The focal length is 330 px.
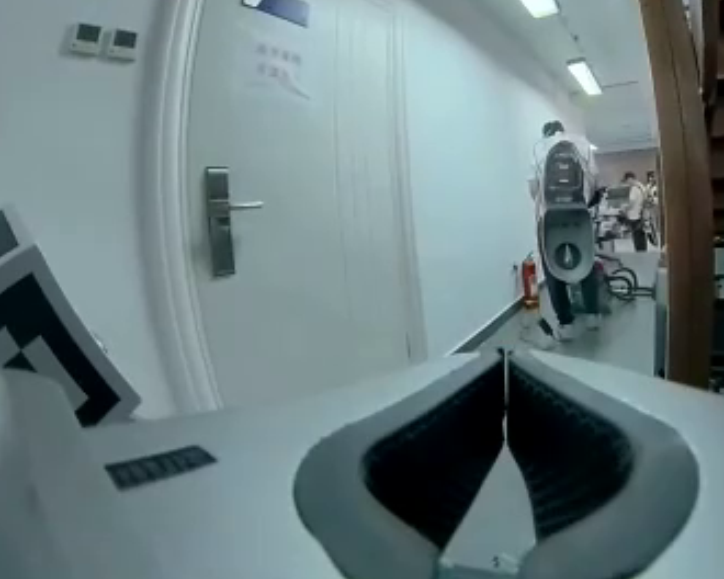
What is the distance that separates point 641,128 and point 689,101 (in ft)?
12.357

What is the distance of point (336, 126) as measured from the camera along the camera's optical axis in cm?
140.0

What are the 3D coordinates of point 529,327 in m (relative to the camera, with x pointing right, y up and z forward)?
(1.261, -0.359, 2.421)

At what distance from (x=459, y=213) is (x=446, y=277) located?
0.429m

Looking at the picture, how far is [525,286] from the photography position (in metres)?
2.777

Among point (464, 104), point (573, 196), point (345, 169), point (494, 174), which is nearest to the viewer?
point (345, 169)

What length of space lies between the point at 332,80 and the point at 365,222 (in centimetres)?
66.7

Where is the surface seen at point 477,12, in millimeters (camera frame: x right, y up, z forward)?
(744, 2198, 1933)

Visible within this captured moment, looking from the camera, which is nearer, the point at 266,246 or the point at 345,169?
the point at 266,246

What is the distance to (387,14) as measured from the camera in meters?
1.429

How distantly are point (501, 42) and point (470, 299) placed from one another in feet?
7.610

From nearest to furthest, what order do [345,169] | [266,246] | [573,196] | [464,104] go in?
[266,246], [345,169], [573,196], [464,104]

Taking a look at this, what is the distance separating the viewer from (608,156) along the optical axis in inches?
132.04

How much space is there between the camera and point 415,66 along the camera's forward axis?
1.629 m

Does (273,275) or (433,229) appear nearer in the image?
(273,275)

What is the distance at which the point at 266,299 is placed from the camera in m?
1.334

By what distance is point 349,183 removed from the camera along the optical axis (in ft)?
4.907

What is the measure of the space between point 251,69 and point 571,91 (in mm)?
4293

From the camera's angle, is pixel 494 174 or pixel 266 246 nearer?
pixel 266 246

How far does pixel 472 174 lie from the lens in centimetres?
211.3

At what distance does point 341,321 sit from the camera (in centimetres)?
156.9

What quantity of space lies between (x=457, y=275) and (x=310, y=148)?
1.237 metres

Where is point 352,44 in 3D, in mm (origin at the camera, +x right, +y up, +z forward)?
(-136, 1120, 1350)
